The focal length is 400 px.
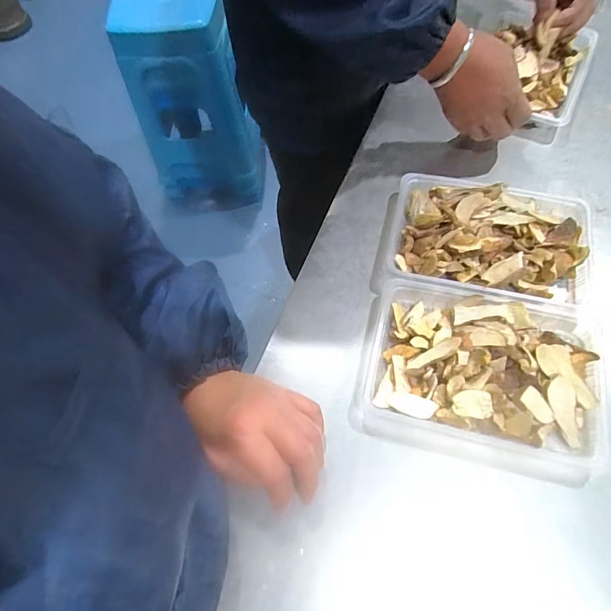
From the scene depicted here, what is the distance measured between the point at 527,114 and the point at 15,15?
2.713 m

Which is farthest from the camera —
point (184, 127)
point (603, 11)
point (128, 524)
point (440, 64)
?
point (184, 127)

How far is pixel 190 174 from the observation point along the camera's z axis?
1343 mm

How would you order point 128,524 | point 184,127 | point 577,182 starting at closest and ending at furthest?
point 128,524, point 577,182, point 184,127

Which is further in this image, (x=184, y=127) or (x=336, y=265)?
(x=184, y=127)

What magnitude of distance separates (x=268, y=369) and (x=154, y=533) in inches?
8.68

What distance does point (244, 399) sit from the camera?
1.113 feet

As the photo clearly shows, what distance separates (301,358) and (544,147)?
16.43 inches

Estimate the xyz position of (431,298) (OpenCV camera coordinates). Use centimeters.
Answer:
(13.1, -0.7, 41.6)

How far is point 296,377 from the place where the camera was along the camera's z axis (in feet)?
1.338

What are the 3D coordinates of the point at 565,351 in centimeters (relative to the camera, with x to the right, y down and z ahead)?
(23.5, 4.2, 36.2)

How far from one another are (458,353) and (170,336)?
0.266m

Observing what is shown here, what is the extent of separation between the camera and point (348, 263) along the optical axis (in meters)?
0.458

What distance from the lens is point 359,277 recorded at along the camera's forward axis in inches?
17.68

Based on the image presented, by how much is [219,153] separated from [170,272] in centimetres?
101.5

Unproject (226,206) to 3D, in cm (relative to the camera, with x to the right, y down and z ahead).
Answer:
(-27.4, -34.4, 139.6)

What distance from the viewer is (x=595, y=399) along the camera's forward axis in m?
0.352

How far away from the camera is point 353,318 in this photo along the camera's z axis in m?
0.423

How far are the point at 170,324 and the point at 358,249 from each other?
22.4 centimetres

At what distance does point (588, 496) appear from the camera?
343mm

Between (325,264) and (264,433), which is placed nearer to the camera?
(264,433)

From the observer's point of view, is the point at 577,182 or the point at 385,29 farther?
the point at 577,182

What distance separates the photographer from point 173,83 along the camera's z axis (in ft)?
3.588
